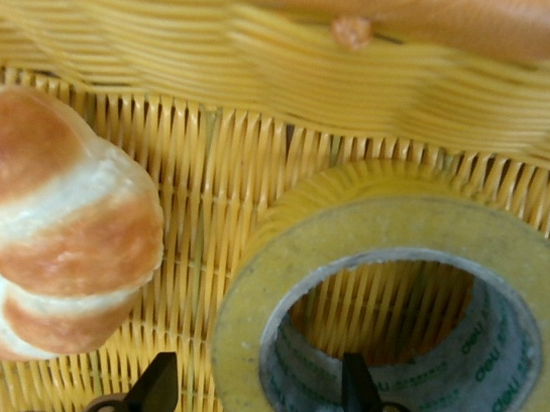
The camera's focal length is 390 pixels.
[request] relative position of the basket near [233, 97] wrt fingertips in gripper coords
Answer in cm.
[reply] From the current fingertip position, the basket is reached by moving 0.6 cm left, 11.1 cm up and 2.8 cm back.
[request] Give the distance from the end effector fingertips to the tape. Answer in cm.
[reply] Straight-line range from the fingertips to the tape: 9.7 cm.
